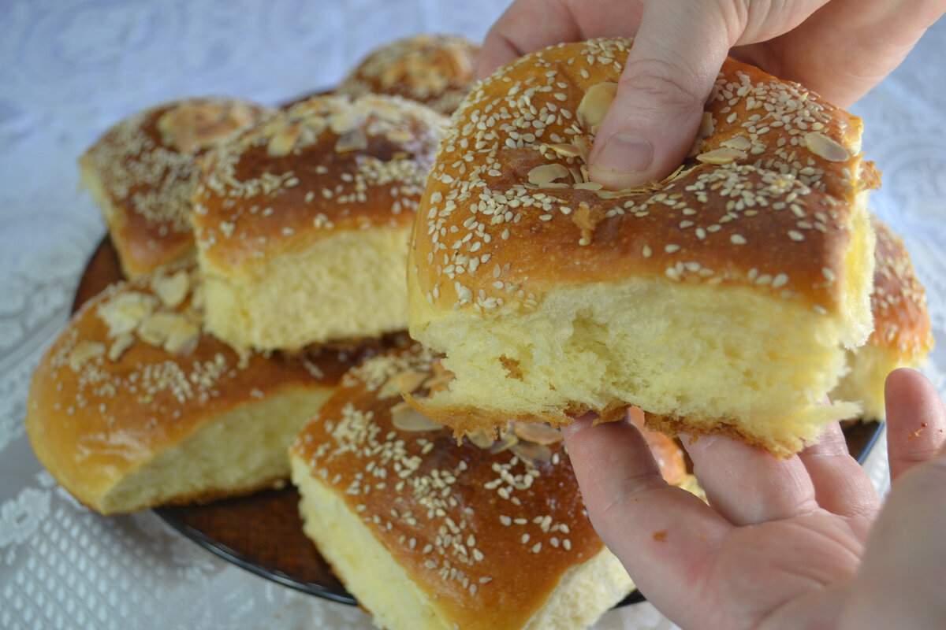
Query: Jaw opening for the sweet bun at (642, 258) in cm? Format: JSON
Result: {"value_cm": 10.0}
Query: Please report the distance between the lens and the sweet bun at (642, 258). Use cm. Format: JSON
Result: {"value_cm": 21.1}
